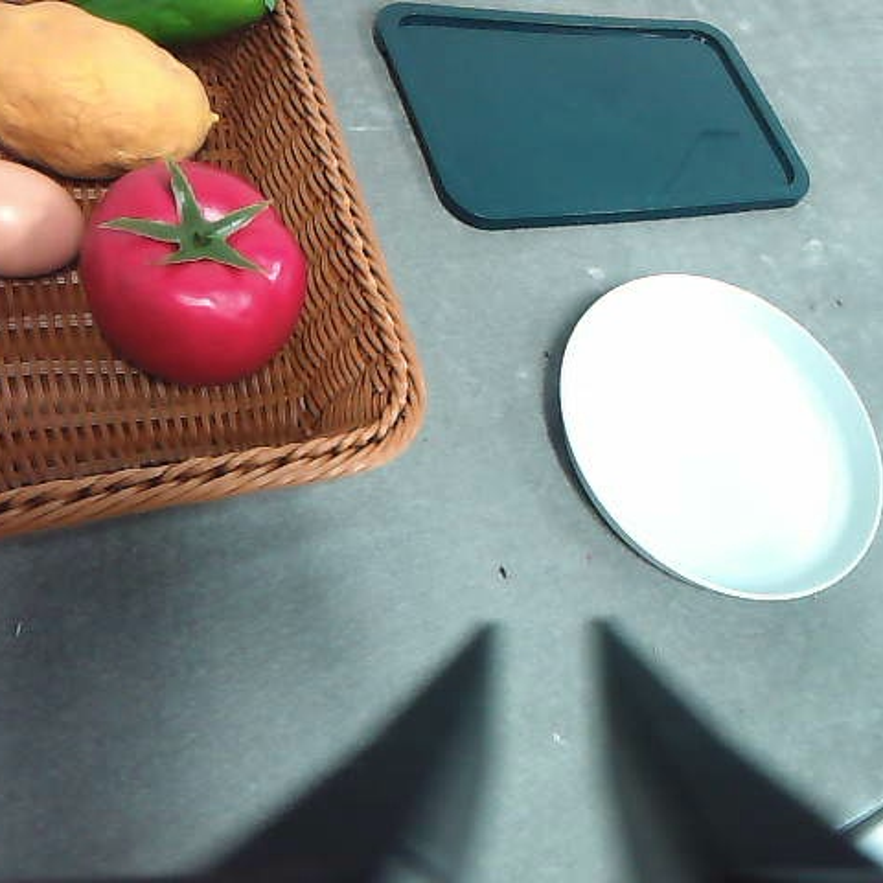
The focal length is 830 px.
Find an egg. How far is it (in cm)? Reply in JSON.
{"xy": [10, 216], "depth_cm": 31.1}
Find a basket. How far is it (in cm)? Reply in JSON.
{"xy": [359, 378], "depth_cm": 33.4}
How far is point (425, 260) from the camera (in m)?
0.432
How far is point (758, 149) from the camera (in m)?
0.572
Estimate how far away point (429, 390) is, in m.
0.396
